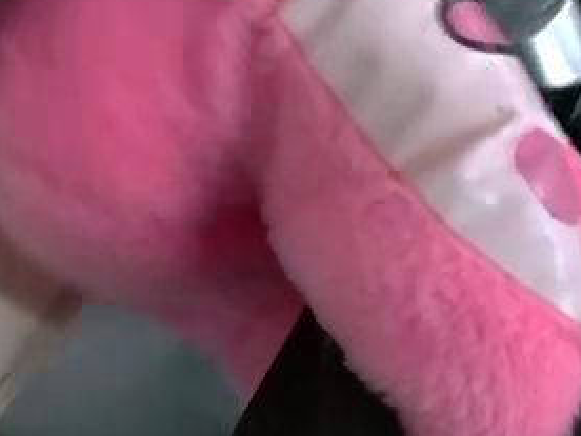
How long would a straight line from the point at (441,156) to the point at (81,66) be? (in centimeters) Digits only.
3.3
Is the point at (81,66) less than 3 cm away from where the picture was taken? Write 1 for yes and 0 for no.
0
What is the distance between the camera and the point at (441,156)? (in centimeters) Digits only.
6.2
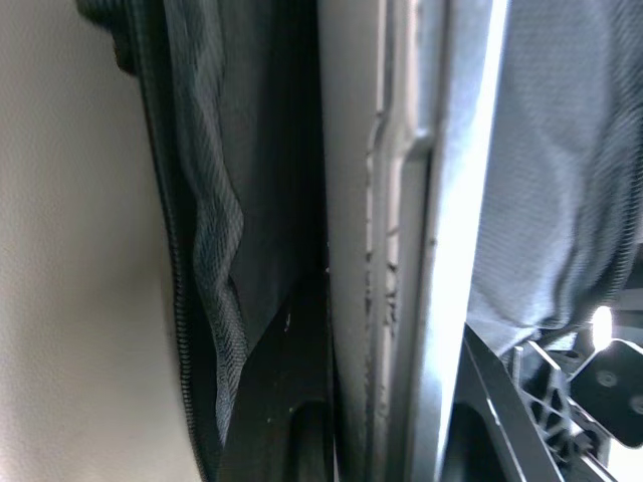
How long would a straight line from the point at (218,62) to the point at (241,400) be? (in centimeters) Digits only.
5.3
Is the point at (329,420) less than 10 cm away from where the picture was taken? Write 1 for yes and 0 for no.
1
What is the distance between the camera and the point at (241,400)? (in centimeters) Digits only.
6.0
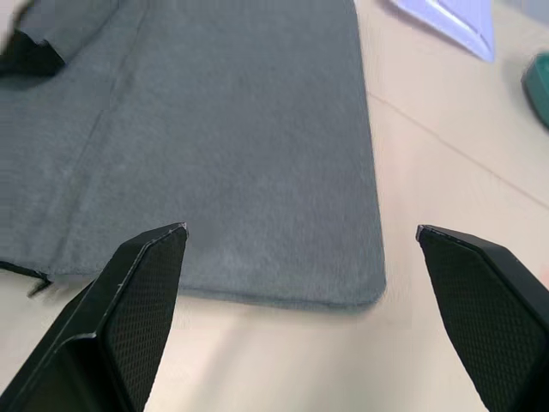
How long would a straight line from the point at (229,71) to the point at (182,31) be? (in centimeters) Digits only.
6.0
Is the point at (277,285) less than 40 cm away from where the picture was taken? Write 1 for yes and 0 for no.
1
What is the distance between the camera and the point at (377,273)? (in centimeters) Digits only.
21.6
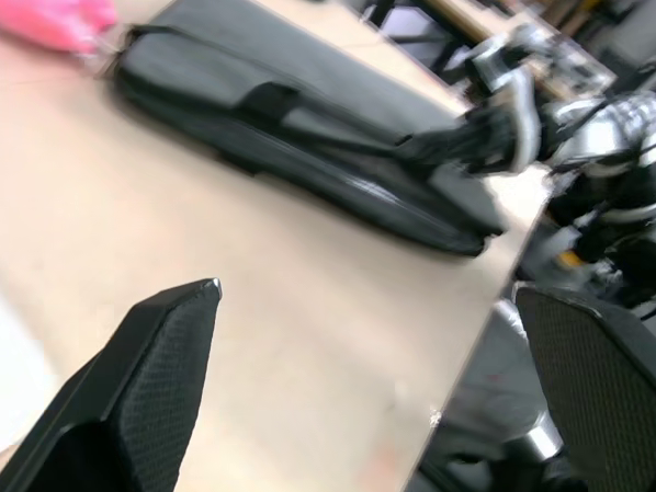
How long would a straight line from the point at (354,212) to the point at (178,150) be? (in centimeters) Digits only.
15.2
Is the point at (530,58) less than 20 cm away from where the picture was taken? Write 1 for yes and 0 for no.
0
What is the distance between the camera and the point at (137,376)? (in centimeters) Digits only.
6.1
